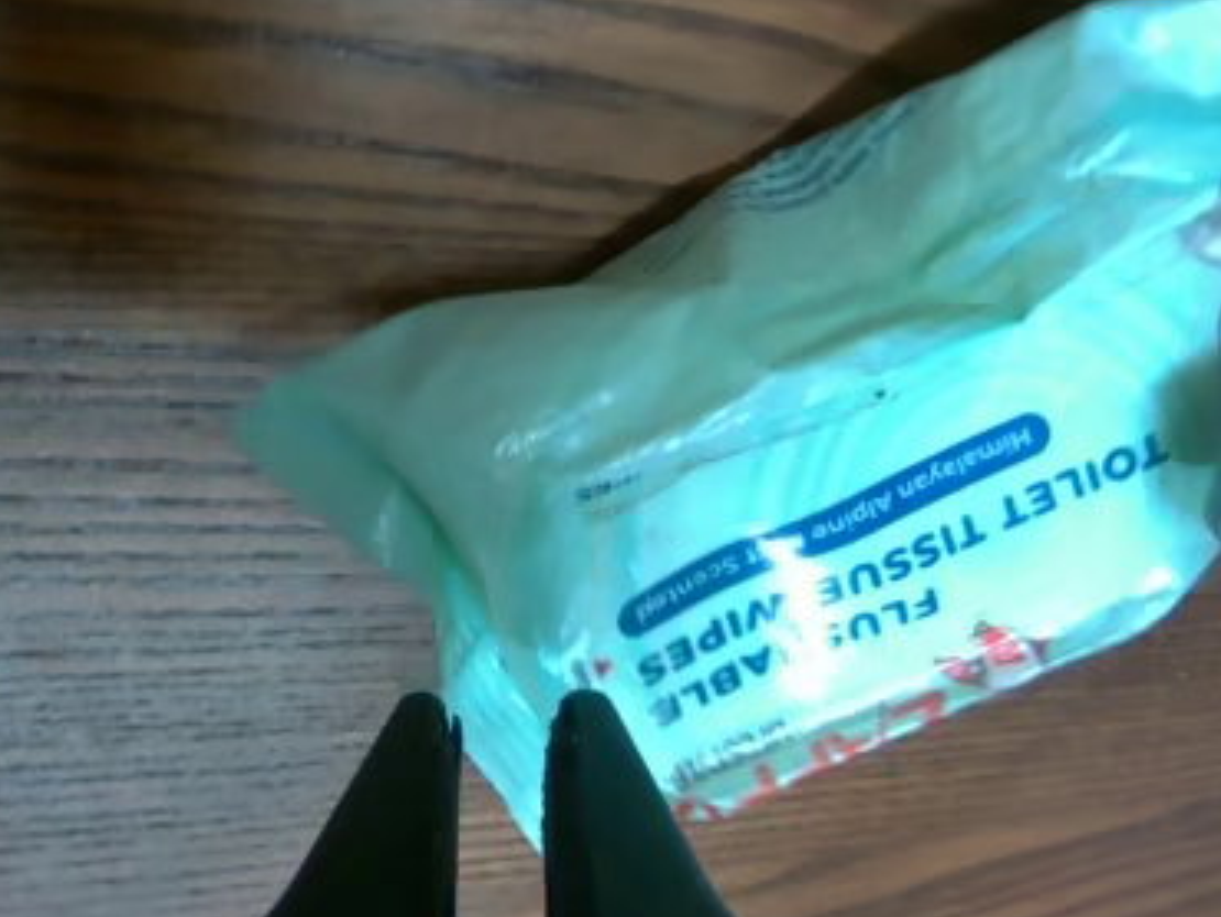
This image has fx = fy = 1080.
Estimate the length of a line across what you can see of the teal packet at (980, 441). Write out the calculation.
Physical size ≈ 6.5 cm
Edges: (841, 129), (1077, 656)
Apparent size = √((1077 - 841)² + (656 - 129)²) = 577 px
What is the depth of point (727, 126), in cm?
13.0
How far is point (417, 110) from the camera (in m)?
0.12
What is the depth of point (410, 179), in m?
0.12
